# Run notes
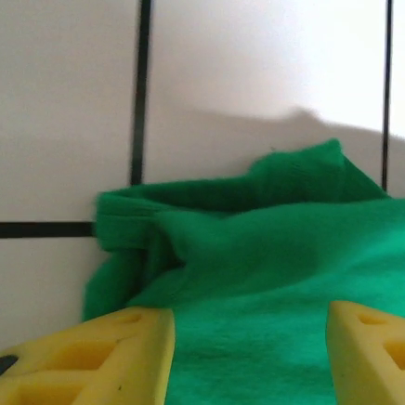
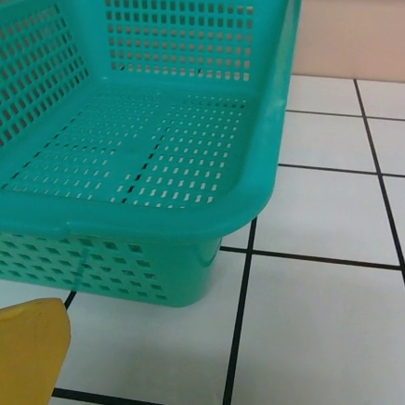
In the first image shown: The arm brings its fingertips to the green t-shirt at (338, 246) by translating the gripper 2.5 centimeters to the right, 1.2 centimeters up and 1.4 centimeters forward.
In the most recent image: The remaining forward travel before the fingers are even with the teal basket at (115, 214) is 3.2 centimeters.
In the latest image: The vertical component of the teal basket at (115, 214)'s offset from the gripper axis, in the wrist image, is 1.1 centimeters up.
